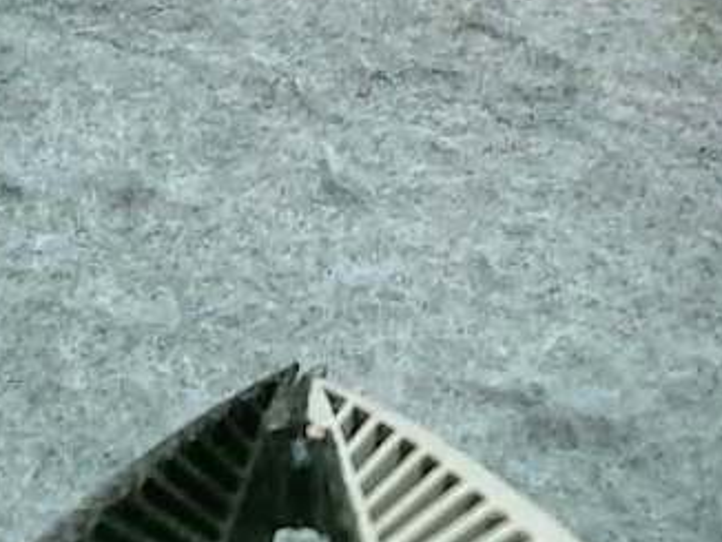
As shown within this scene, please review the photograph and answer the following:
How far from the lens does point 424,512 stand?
0.104 metres

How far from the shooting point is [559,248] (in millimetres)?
181

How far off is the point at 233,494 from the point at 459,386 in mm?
71

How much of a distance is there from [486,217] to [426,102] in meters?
0.028

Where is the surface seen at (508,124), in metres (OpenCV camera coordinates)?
(0.028, -0.028, 0.193)

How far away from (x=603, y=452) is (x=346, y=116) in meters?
0.080

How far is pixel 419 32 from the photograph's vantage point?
0.665ft

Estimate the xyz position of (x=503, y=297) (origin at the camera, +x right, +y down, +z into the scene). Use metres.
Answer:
(0.025, 0.005, 0.178)

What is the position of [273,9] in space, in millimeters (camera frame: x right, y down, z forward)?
(-18, -54, 207)

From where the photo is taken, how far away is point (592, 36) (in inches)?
7.86

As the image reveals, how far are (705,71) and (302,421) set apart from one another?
0.393 ft

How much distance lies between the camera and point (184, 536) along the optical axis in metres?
0.099

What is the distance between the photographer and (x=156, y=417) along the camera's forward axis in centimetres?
17.3

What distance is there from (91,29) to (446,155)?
80 mm

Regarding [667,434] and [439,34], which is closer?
[667,434]

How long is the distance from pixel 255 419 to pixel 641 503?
7.3 centimetres

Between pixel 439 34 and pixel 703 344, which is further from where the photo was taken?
pixel 439 34

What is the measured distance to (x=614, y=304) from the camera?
0.176 metres

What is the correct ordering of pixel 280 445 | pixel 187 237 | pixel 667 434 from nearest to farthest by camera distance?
pixel 280 445 < pixel 667 434 < pixel 187 237

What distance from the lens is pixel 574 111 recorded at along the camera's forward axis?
0.633ft

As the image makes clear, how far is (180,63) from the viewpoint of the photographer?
0.666ft

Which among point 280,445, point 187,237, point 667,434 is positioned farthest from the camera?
point 187,237
